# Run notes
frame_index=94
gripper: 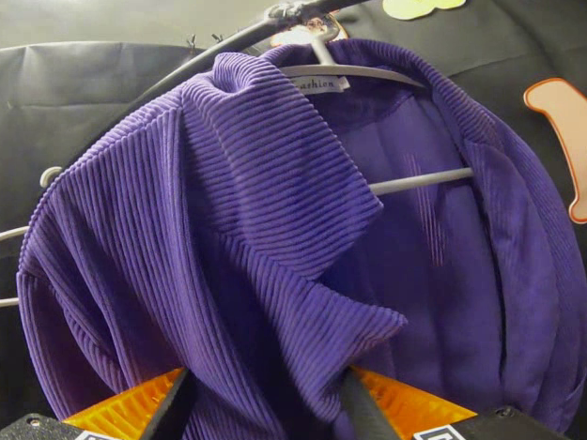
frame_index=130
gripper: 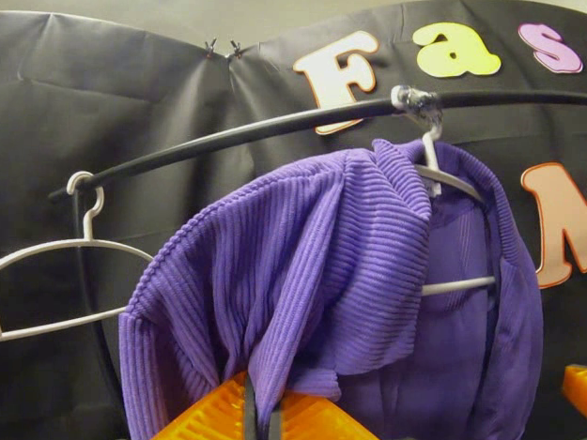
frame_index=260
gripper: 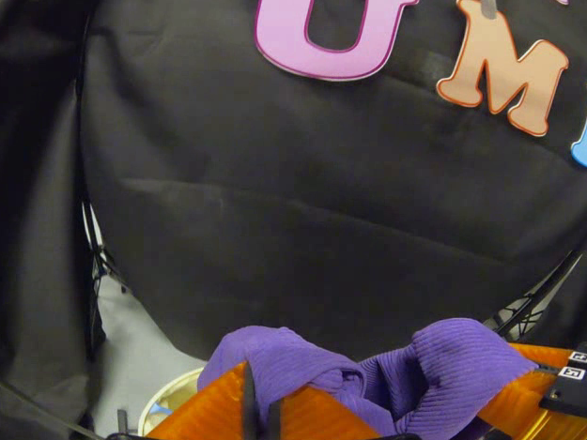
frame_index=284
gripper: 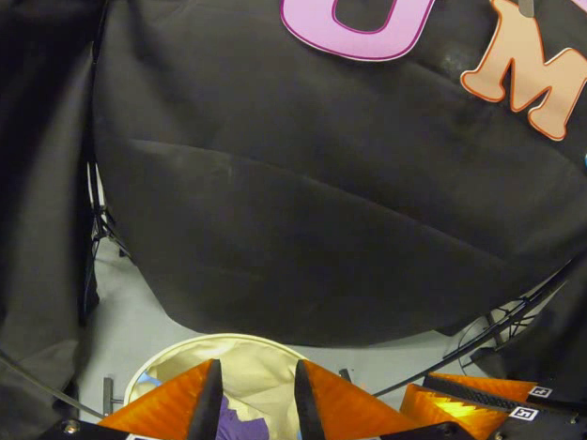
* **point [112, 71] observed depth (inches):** 17.6
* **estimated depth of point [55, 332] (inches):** 18.4
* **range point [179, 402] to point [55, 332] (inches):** 25.0
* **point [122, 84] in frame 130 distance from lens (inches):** 23.0
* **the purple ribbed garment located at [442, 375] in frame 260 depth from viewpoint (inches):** 4.0
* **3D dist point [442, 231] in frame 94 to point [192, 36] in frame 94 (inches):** 49.6
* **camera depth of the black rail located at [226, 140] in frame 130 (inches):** 10.0
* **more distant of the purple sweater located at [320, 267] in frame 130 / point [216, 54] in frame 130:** point [216, 54] in frame 130
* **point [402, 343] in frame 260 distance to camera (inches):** 30.9
